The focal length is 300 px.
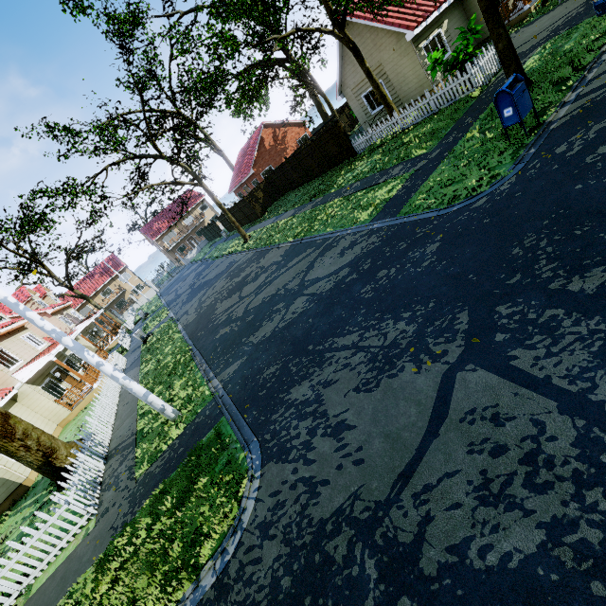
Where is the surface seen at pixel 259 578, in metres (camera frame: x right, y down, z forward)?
(-0.54, 3.42, 3.77)

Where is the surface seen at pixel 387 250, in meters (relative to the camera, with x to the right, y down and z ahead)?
(2.20, -1.36, 7.87)

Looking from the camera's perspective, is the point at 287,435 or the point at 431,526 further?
the point at 287,435

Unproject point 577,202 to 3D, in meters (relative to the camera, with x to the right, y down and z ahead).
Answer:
(4.39, -1.61, 4.85)

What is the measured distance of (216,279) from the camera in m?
21.6

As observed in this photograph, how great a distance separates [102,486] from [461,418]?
967 cm

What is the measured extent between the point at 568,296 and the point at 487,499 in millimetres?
2675

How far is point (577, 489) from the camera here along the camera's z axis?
255cm

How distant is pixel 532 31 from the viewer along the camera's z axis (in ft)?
45.5

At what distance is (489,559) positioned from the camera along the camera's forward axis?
258 cm

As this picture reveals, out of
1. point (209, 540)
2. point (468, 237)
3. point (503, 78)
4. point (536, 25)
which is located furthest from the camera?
point (536, 25)

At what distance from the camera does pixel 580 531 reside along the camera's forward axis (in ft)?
7.77

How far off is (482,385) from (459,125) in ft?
36.7

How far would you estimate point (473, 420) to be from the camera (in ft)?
11.4

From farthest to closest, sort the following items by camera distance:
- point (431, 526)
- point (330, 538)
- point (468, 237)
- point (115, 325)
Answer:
1. point (115, 325)
2. point (468, 237)
3. point (330, 538)
4. point (431, 526)

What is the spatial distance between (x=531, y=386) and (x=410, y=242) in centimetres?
470

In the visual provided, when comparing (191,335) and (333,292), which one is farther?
(191,335)

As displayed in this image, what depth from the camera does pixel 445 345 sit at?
450cm

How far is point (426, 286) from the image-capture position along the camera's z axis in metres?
5.77

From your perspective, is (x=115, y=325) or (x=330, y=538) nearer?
(x=330, y=538)

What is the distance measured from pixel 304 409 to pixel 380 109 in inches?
851

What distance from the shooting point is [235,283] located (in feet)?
54.9

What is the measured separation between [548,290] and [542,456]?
89.3 inches
